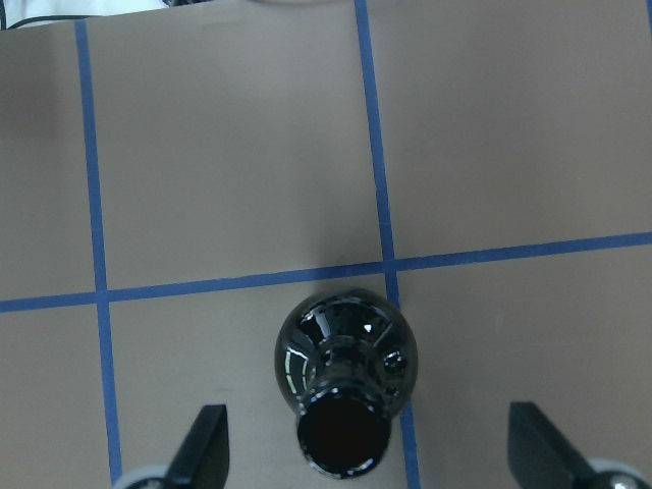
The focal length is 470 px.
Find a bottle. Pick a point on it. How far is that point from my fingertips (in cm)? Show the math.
Where the fingertips would meet: pixel (365, 415), depth ≈ 16.0 cm
Bottle: pixel (344, 356), depth ≈ 18.2 cm
Ahead = object depth - fingertip depth = 18.2 - 16.0 = 2.2 cm
Right of the fingertips ≈ -0.6 cm
Down from the fingertips ≈ -1.5 cm
Total distance = sqrt(ahead^2 + right^2 + down^2) = sqrt(2.2^2 + (-0.6)^2 + (-1.5)^2) = 2.7 cm
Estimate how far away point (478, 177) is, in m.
0.390
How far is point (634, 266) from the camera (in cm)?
38.1
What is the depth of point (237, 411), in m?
0.387
